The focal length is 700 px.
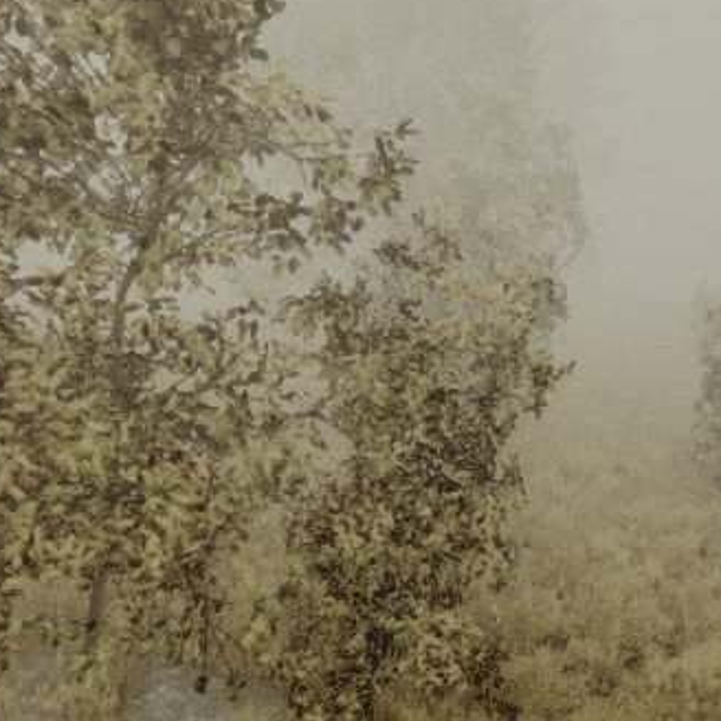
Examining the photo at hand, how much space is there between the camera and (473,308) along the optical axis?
1191 cm

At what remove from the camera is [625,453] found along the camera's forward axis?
12460 millimetres

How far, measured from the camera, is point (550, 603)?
286 inches

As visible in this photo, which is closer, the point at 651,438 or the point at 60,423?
the point at 60,423

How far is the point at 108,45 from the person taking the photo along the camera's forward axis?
3.92 meters

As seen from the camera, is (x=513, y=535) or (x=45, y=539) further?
(x=513, y=535)

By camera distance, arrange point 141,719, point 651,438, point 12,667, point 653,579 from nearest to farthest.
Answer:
1. point 141,719
2. point 12,667
3. point 653,579
4. point 651,438

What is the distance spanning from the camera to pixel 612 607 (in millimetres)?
6598

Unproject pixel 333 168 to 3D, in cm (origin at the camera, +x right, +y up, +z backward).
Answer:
(-13, 123, -489)

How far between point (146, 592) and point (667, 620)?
516cm

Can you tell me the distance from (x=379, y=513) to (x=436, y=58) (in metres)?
16.2

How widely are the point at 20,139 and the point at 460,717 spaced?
16.1 feet

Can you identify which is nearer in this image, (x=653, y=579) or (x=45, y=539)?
(x=45, y=539)

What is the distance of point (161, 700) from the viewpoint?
223 inches

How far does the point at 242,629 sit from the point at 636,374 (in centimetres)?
1646

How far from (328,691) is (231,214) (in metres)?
3.22

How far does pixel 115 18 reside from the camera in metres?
3.61

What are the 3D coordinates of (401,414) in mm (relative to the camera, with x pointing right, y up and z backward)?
(313, -399, -4870)

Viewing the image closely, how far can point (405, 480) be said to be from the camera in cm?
505

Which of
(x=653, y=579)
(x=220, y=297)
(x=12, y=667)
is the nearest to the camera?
(x=12, y=667)

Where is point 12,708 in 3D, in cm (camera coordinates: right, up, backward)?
(-261, -269, -553)

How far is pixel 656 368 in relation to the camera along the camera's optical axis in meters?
21.8

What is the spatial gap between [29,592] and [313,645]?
2.51m
